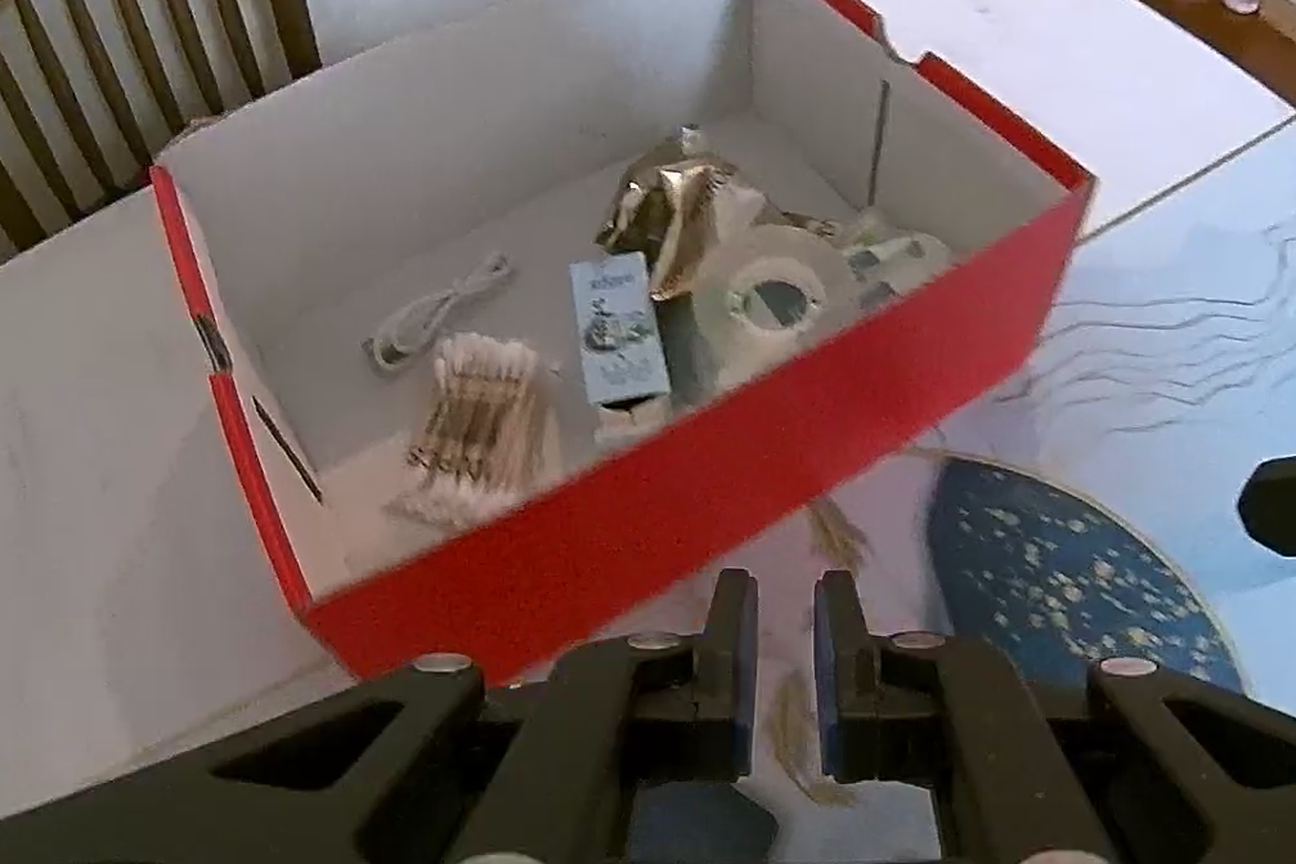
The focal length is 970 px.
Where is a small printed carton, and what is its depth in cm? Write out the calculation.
Location: (618, 331)
Opposite edges: (579, 340), (658, 327)
Apparent size = sqrt((658 - 579)^2 + (340 - 327)^2) = 80 px
Real size ≈ 3.0 cm
Distance from the camera = focal length * real size / apparent size = 970 * 3.0 / 80 = 36.4 cm
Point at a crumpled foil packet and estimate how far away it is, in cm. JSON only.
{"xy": [673, 215], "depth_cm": 37.2}
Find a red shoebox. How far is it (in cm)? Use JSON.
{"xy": [667, 486], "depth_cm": 26.7}
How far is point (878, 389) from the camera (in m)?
0.313
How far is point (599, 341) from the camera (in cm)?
35.4
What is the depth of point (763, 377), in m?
0.255
